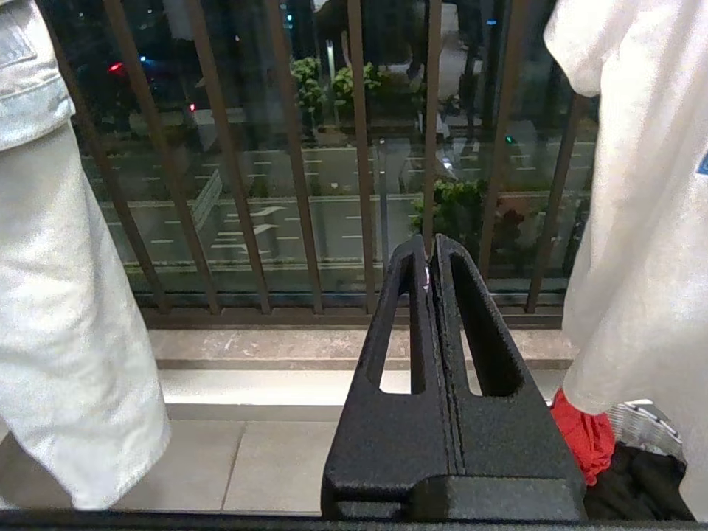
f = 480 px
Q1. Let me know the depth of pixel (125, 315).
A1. 667 millimeters

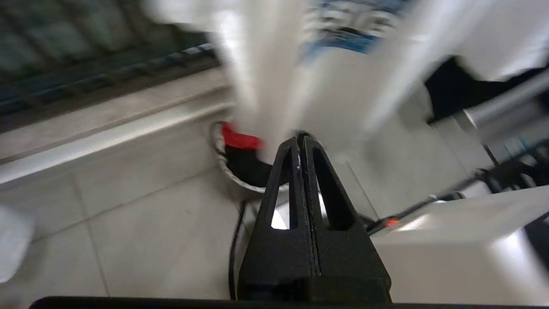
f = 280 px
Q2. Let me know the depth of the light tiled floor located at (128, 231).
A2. 1158 millimeters

